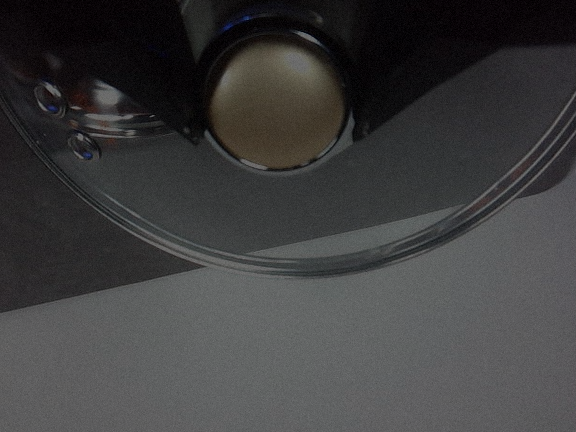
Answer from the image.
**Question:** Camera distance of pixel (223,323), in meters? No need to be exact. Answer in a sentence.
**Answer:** The distance from the camera to pixel (223,323) is 0.81 metres.

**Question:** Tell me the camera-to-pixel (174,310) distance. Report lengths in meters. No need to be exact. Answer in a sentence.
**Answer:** The estimated depth of pixel (174,310) from the camera is 0.85 metres.

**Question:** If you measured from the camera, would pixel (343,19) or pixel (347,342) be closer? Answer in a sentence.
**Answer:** Pixel (343,19) and pixel (347,342) differ in depth, and the closer of them is pixel (343,19).

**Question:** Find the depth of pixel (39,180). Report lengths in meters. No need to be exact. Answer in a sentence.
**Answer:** From where the picture was taken, pixel (39,180) is about 0.64 metres away.

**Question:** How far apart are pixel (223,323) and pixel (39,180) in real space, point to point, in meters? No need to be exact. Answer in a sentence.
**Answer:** Going straight from pixel (223,323) to pixel (39,180) covers 0.40 metres.

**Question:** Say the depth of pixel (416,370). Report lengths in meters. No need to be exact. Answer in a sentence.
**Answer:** Pixel (416,370) sits 0.69 metres from the camera.

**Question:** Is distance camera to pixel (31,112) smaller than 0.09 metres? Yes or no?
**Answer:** no

